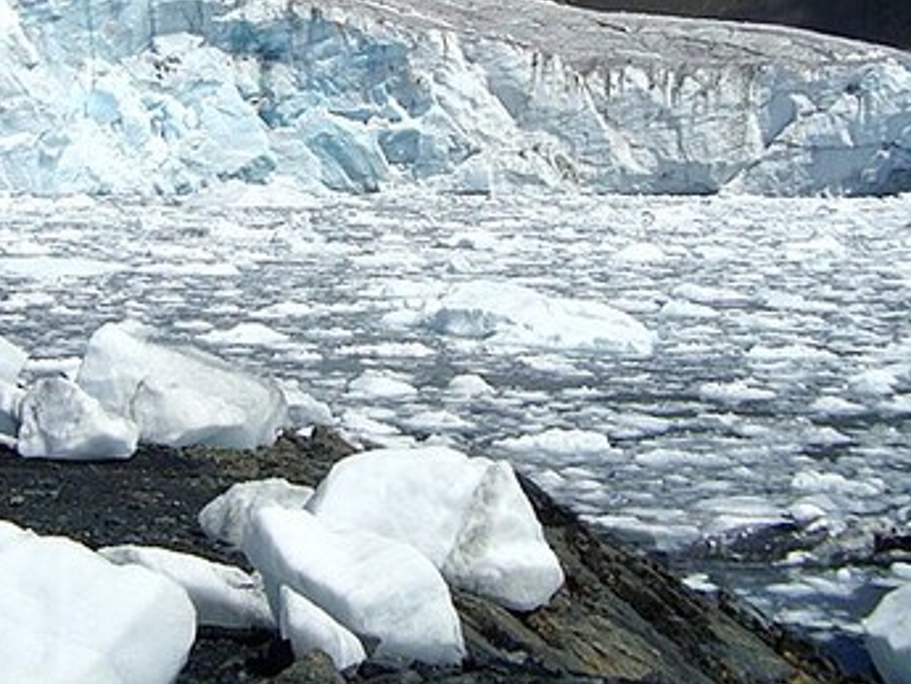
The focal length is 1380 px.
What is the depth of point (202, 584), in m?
2.639
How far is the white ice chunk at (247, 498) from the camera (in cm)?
334.9
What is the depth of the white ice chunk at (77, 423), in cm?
407.8
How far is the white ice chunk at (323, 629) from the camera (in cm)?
236.9
